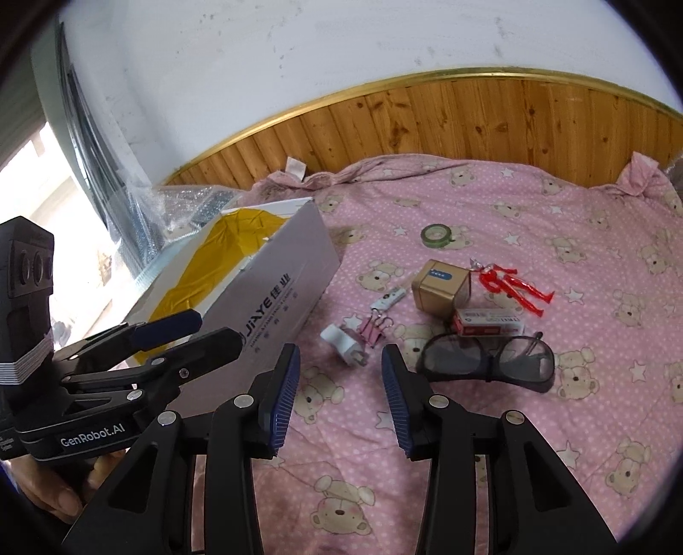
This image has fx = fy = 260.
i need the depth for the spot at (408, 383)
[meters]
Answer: 0.089 meters
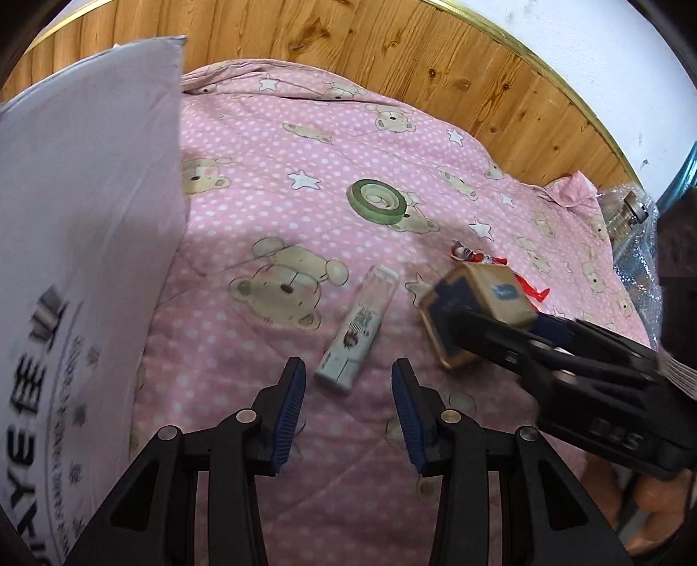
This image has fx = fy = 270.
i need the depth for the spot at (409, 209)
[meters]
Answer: 0.230 meters
